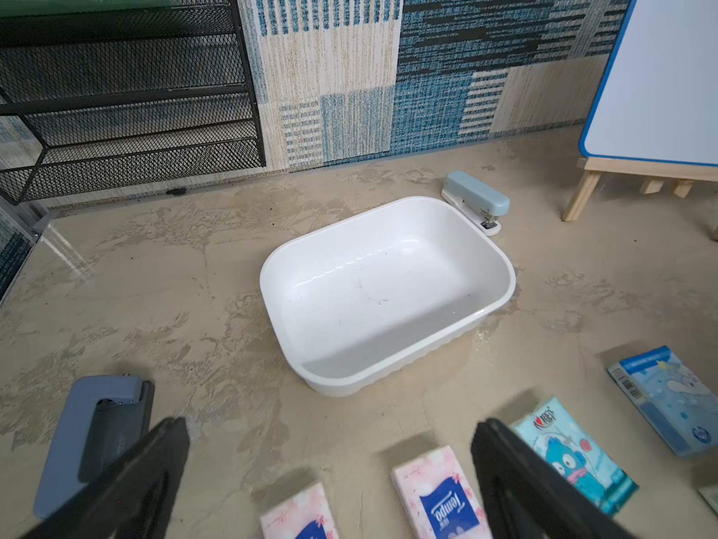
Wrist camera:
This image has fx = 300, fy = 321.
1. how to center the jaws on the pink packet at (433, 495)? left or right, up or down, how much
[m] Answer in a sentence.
You'd go 0.074 m to the right and 0.154 m down.
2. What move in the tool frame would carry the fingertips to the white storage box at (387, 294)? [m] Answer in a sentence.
The hand-frame displacement from the fingertips to the white storage box at (387, 294) is 0.064 m to the right, 0.107 m down and 0.240 m forward.
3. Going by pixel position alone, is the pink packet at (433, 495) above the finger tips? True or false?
False.
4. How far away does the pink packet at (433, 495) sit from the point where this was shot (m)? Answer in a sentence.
It's 0.220 m away.
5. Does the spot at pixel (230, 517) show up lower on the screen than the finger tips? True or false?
True.
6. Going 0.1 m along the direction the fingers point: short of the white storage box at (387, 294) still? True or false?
true
